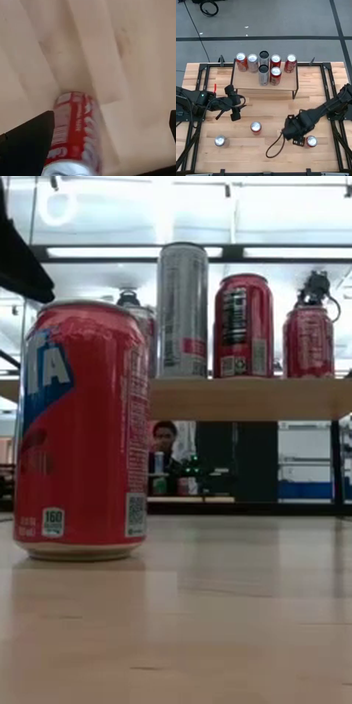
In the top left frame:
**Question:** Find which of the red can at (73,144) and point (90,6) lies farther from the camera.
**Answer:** Point (90,6) is farther.

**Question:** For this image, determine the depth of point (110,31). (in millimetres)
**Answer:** Estimated at 225 millimetres.

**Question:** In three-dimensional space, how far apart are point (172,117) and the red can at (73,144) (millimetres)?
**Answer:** About 91 millimetres.

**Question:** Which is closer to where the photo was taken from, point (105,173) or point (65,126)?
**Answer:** Point (65,126) sits closer.

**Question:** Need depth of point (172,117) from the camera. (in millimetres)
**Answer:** Point (172,117) sits about 104 millimetres away.

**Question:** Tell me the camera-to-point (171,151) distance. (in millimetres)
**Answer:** Roughly 307 millimetres.

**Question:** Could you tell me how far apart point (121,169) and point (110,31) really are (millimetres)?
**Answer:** Just about 237 millimetres.

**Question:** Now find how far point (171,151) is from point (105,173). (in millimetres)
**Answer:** My estimate is 121 millimetres.

